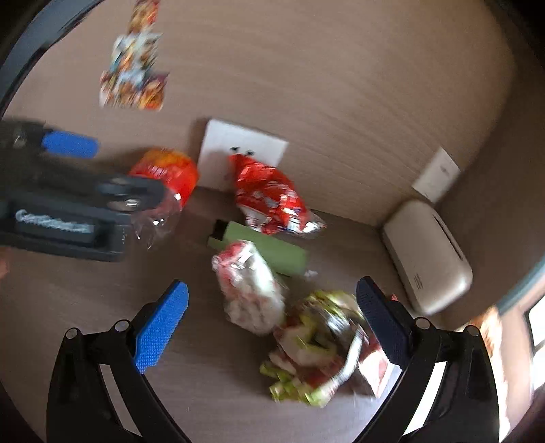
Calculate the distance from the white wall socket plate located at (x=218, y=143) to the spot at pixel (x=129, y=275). 14.9 cm.
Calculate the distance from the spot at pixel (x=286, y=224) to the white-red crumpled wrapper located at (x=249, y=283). 8.3 cm.
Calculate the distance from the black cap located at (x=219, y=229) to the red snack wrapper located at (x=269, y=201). 5.0 cm.
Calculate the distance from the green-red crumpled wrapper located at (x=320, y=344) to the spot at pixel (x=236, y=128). 19.4 cm.
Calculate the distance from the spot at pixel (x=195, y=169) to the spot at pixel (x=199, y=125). 4.7 cm.
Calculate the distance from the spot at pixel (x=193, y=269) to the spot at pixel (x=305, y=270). 11.0 cm.
